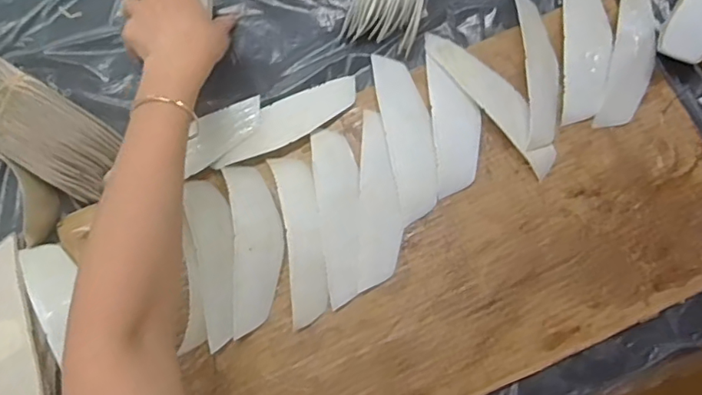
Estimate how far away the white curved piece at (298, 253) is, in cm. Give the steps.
Edge pixels: (284, 157), (310, 324)
Physical size ≈ 14.8 cm
Size in pixels = √((310 - 284)² + (324 - 157)²) = 169 px
Focal length ≈ 530 px
Distance from the camera = focal length · physical size / size in pixels = 530 · 14.8 / 169 = 46.4 cm
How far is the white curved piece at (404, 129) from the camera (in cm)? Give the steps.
Edge pixels: (383, 56), (418, 219)
Physical size ≈ 15.5 cm
Size in pixels = √((418 - 383)² + (219 - 56)²) = 167 px
Distance from the camera = focal length · physical size / size in pixels = 530 · 15.5 / 167 = 49.2 cm
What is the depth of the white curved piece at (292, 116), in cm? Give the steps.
Edge pixels: (211, 166), (355, 99)
Physical size ≈ 14.8 cm
Size in pixels = √((355 - 211)² + (166 - 99)²) = 159 px
Distance from the camera = focal length · physical size / size in pixels = 530 · 14.8 / 159 = 49.3 cm
